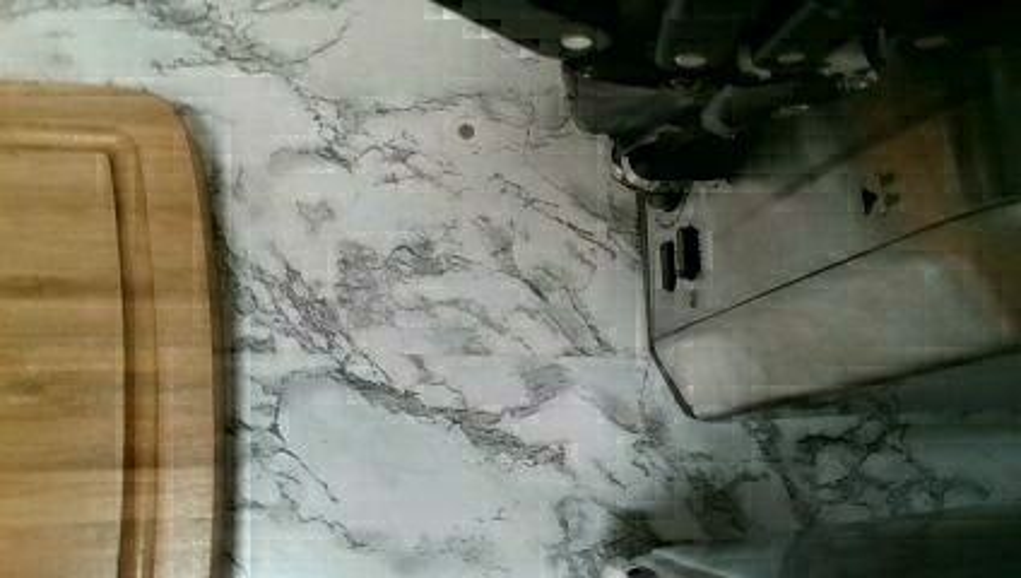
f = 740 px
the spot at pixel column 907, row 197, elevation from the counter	15.1 cm.
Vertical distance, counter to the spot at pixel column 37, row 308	1.9 cm.
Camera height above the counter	26.5 cm.
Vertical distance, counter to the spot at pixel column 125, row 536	1.8 cm.
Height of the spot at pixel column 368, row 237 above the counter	0.0 cm.
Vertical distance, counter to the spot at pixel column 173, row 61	0.0 cm.
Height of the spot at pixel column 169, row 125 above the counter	2.0 cm.
